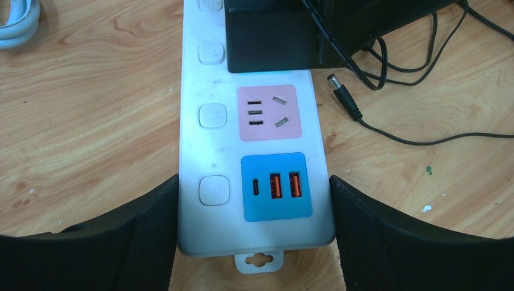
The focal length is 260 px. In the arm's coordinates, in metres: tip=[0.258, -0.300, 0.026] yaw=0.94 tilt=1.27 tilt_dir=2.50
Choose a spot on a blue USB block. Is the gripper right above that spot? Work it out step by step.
Blue USB block: at (275, 181)
Spot straight below the gripper: (260, 180)
Offset right in the image ≈ 0.007 m
Offset up in the image ≈ -0.005 m
Image right, in the arm's axes = (cos(yaw), sin(yaw)) = (cos(0.94), sin(0.94)) = (0.590, 0.808)
Image up, in the arm's axes = (-sin(yaw), cos(yaw)) = (-0.808, 0.590)
Move = offset right × image right + offset up × image up = 0.007 × (0.590, 0.808) + (-0.005) × (-0.808, 0.590) = (0.008, 0.003) m
Target = tip + move = (0.258, -0.300) + (0.008, 0.003) = (0.266, -0.297) m
Length of the move = √(0.008² + 0.003²) = 0.009 m
Lined up (within 0.02 m)? 0.009 < 0.02, so yes
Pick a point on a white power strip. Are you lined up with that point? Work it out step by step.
White power strip: at (256, 204)
Spot straight below the gripper: (260, 180)
Offset right in the image ≈ -0.002 m
Offset up in the image ≈ -0.016 m
Image right, in the arm's axes = (cos(yaw), sin(yaw)) = (cos(0.94), sin(0.94)) = (0.590, 0.808)
Image up, in the arm's axes = (-sin(yaw), cos(yaw)) = (-0.808, 0.590)
Move = offset right × image right + offset up × image up = -0.002 × (0.590, 0.808) + (-0.016) × (-0.808, 0.590) = (0.012, -0.011) m
Target = tip + move = (0.258, -0.300) + (0.012, -0.011) = (0.270, -0.311) m
Length of the move = √(0.012² + (-0.011)²) = 0.016 m
Lined up (within 0.02 m)? 0.016 < 0.02, so yes
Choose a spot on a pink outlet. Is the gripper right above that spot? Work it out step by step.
Pink outlet: at (267, 103)
Spot straight below the gripper: (260, 180)
Offset right in the image ≈ 0.002 m
Offset up in the image ≈ 0.039 m
Image right, in the arm's axes = (cos(yaw), sin(yaw)) = (cos(0.94), sin(0.94)) = (0.590, 0.808)
Image up, in the arm's axes = (-sin(yaw), cos(yaw)) = (-0.808, 0.590)
Move = offset right × image right + offset up × image up = 0.002 × (0.590, 0.808) + 0.039 × (-0.808, 0.590) = (-0.030, 0.025) m
Target = tip + move = (0.258, -0.300) + (-0.030, 0.025) = (0.228, -0.275) m
Length of the move = √((-0.030)² + 0.025²) = 0.039 m
Lined up (within 0.02 m)? 0.039 ≥ 0.02, so no
